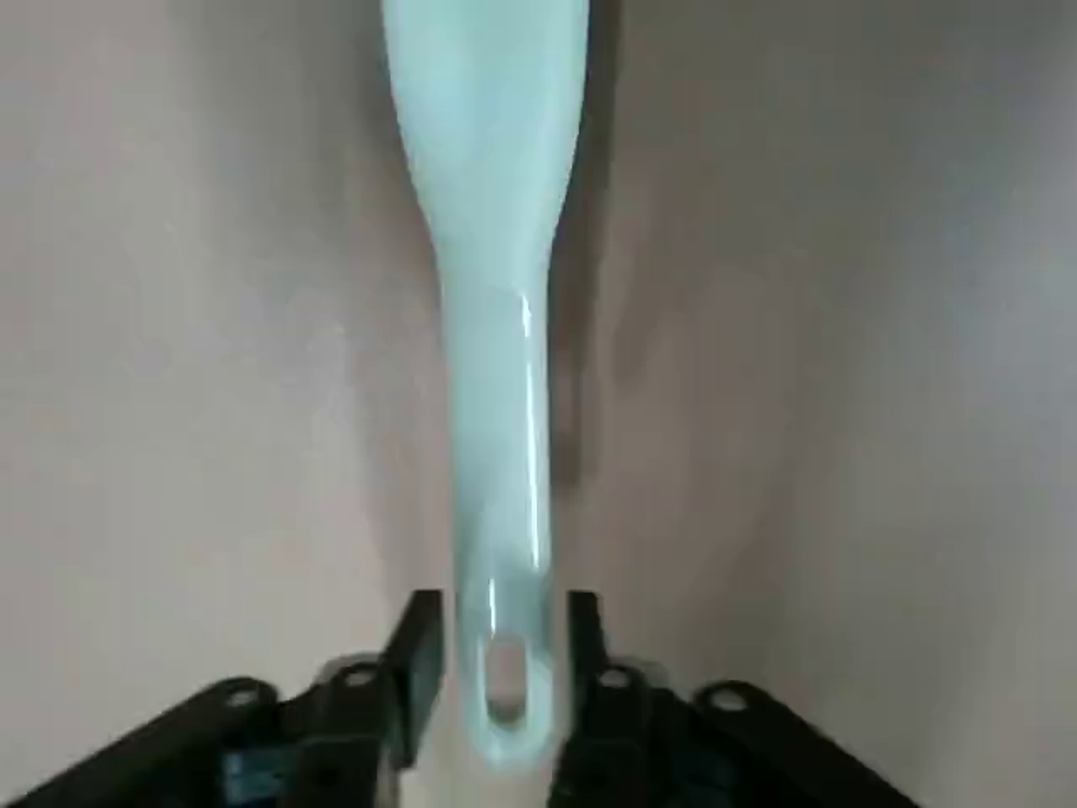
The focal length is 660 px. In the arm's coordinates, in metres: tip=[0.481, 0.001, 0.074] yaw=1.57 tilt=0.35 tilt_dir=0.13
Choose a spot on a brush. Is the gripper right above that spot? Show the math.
Brush: pixel (490, 253)
Where the gripper would land: (506, 625)
Offset right in the picture ≈ -0.001 m
Offset up in the picture ≈ 0.083 m
Picture right, in the arm's axes = (cos(yaw), sin(yaw)) = (cos(1.57), sin(1.57)) = (0.001, 1.000)
Picture up, in the arm's axes = (-sin(yaw), cos(yaw)) = (-1.000, 0.001)
Move = offset right × picture right + offset up × picture up = -0.001 × (0.001, 1.000) + 0.083 × (-1.000, 0.001) = (-0.083, -0.001) m
New position = tip + move = (0.481, 0.001) + (-0.083, -0.001) = (0.398, 0.000) m
Length of the move = √((-0.083)² + (-0.001)²) = 0.083 m
Lined up (within 0.02 m)? 0.083 ≥ 0.02, so no
